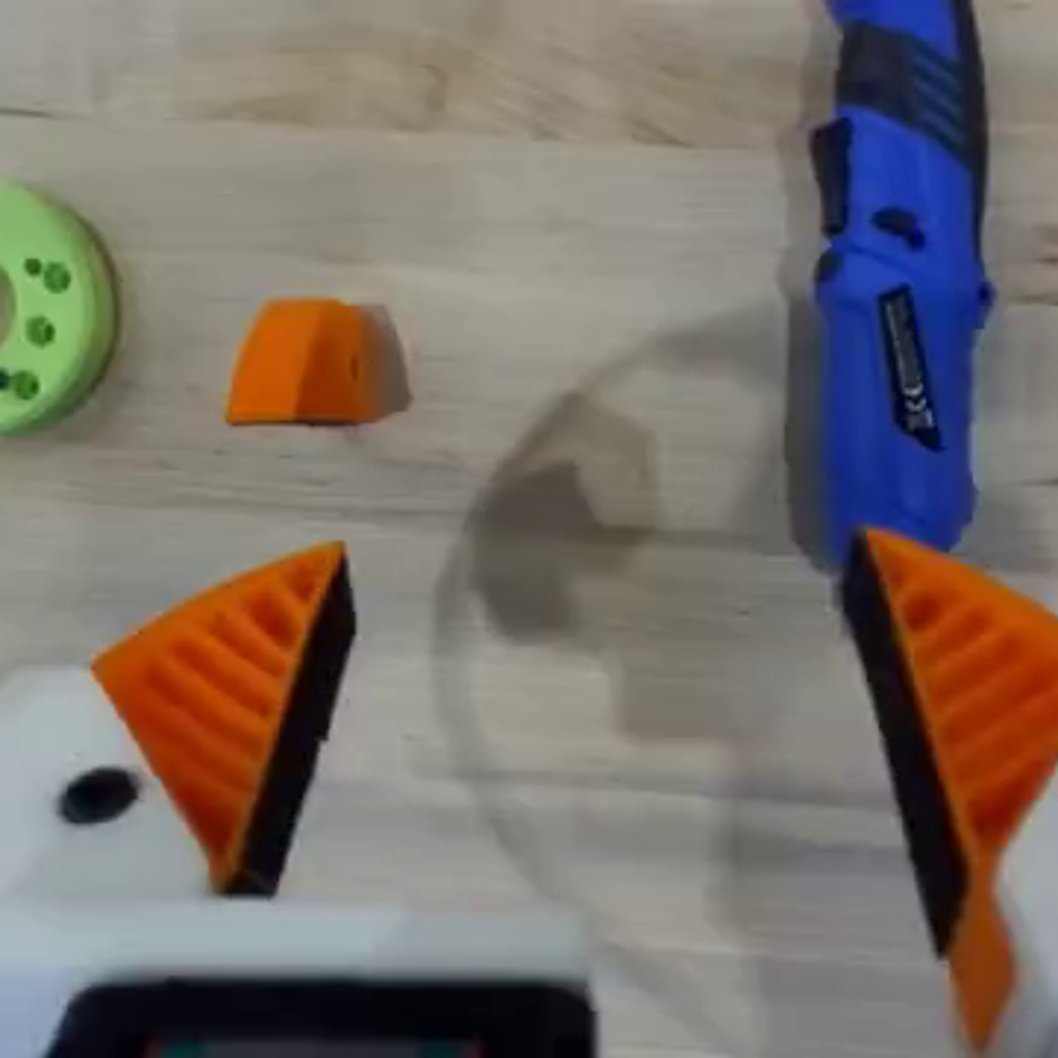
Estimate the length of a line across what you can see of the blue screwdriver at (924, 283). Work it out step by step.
Real span ~ 5.4 cm
Opposite edges: (816, 285), (990, 283)
Span in the image = sqrt((990 - 816)**2 + (285 - 283)**2) = 174 px
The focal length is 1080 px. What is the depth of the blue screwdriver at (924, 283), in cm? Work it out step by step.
Distance from the camera = focal length * real span / span in the image = 1080 * 5.4 / 174 = 33.5 cm
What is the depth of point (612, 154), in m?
0.37
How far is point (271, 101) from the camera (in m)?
0.38
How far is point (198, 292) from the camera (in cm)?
38.2
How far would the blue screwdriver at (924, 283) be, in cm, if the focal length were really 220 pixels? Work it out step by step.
Distance from the camera = focal length * real span / span in the image = 220 * 5.4 / 174 = 6.8 cm
